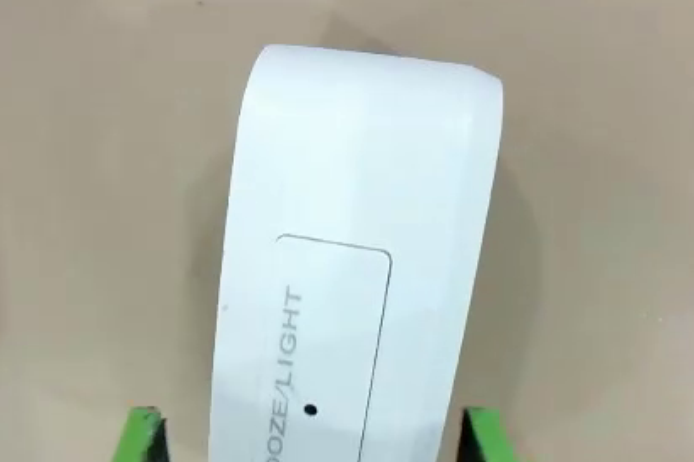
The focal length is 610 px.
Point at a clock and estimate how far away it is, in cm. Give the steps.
Pixel: (361, 217)
Opposite edges: (217, 318), (458, 356)
Span in the image = sqrt((458 - 217)^2 + (356 - 318)^2) = 244 px
True span ≈ 4.6 cm
Distance from the camera = focal length * true span / span in the image = 610 * 4.6 / 244 = 11.5 cm
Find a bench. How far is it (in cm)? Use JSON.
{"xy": [26, 183], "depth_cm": 17.7}
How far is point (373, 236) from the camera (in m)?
0.107
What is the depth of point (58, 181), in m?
0.177
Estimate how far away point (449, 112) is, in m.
0.103
